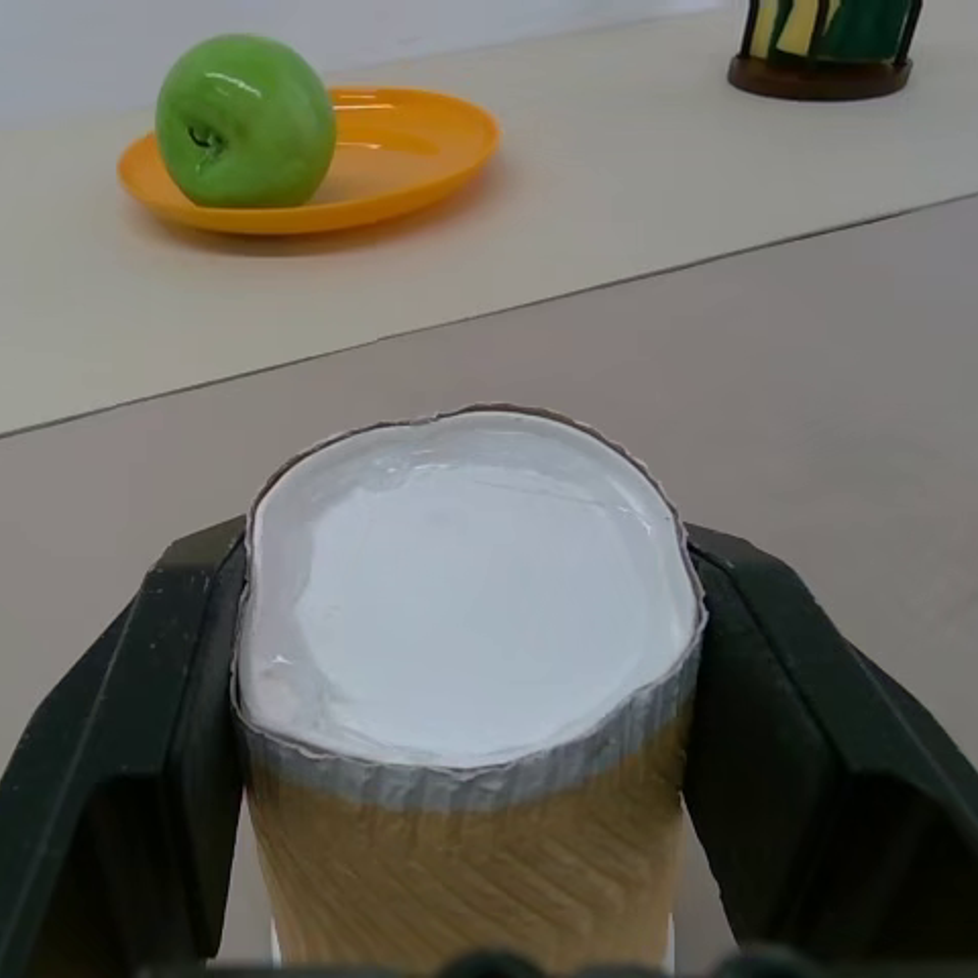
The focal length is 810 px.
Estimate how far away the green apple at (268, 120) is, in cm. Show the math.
Actual size ~ 7.5 cm
Edges: (155, 120), (335, 120)
Size in the image = 335 - 155 = 180 px
Depth = focal length * actual size / size in the image = 810 * 7.5 / 180 = 33.8 cm
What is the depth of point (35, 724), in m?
0.066
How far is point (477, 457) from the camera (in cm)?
9.6
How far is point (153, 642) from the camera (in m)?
0.071
